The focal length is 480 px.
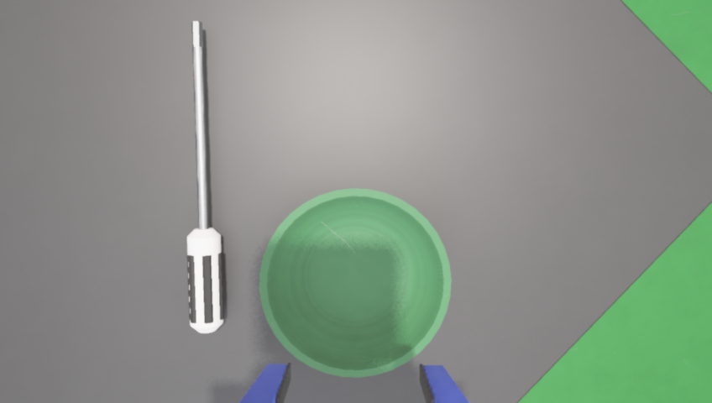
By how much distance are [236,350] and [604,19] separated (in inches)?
8.39

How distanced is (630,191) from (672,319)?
2.742ft

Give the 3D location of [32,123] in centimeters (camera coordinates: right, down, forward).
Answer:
(-13.5, -3.2, 20.0)

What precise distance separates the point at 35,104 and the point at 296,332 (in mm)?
144

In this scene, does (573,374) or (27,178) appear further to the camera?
(573,374)

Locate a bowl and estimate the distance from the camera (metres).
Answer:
[355,282], 0.205 metres

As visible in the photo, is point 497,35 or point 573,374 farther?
point 573,374

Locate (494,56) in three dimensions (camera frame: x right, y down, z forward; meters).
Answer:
(0.059, -0.062, 0.204)

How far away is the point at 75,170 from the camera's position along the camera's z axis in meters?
0.202

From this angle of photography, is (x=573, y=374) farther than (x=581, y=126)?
Yes

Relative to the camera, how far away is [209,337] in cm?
20.9

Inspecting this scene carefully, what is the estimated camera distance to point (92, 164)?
7.97 inches

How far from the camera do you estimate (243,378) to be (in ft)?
0.692

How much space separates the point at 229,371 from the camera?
0.211 meters

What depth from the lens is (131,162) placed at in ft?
0.665

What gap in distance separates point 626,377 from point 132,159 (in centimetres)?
96.1

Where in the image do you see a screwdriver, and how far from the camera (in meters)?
(204,236), 0.193 meters

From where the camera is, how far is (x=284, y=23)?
0.201 m

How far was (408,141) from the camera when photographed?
20.6 cm
